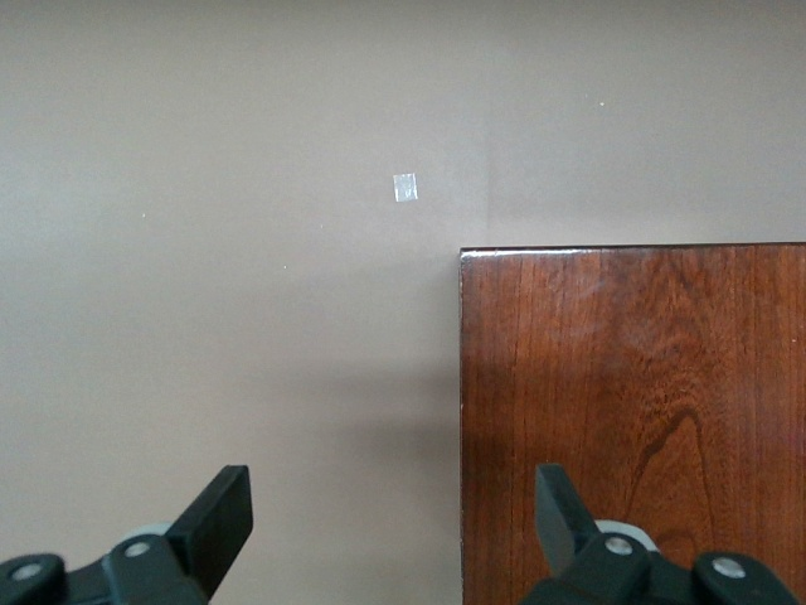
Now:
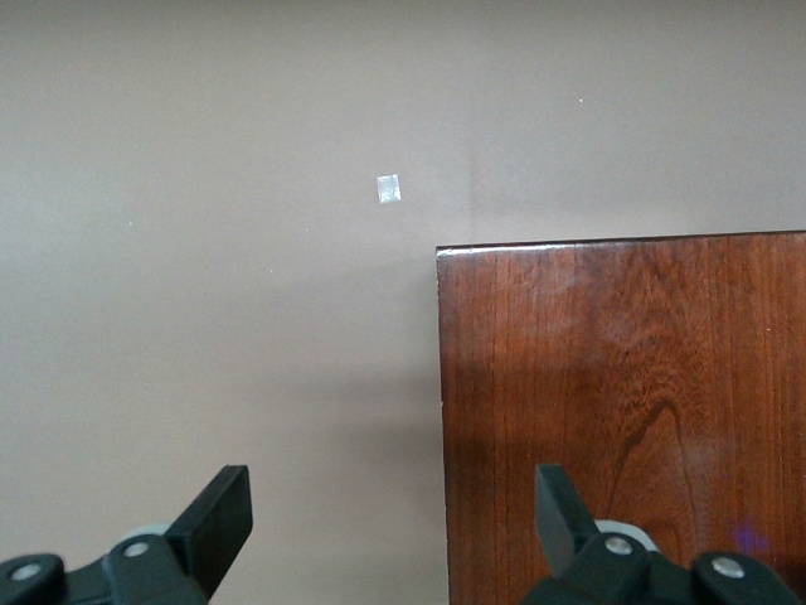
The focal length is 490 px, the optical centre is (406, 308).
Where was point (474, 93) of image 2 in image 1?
[494, 94]
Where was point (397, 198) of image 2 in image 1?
[414, 197]
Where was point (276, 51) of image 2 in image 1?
[296, 45]
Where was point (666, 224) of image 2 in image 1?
[684, 231]
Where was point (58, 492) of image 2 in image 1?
[64, 483]
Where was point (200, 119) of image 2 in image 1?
[217, 111]
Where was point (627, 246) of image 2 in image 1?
[654, 253]
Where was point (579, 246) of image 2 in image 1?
[605, 251]
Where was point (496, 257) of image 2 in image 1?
[521, 260]
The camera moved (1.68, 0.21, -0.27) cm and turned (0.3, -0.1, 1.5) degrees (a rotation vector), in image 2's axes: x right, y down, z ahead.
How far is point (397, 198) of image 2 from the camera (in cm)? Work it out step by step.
Same point in image 1: (414, 197)
Lens distortion: small
Without the rotation = (414, 197) rotated by (-0.3, 0.1, -1.5) degrees = (412, 200)
Disparity in x = 412 - 397 = 15 px
Pixels from centre = 412 - 406 = 6 px
Depth = (focal length * move right - pixels from centre * move ahead) / disparity = (490 * 1.68 - 6 * (-0.27)) / 15 = (823.2 - (-1.62)) / 15 = 824.82 / 15 = 55.0 cm
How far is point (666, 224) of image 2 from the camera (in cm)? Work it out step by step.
Same point in image 1: (684, 231)
Lens distortion: small
Without the rotation = (684, 231) rotated by (-0.3, 0.1, -1.5) degrees = (683, 226)
Disparity in x = 683 - 666 = 17 px
Pixels from centre = 683 - 406 = 277 px
Depth = (focal length * move right - pixels from centre * move ahead) / disparity = (490 * 1.68 - 277 * (-0.27)) / 17 = (823.2 - (-74.79)) / 17 = 897.99 / 17 = 52.8 cm
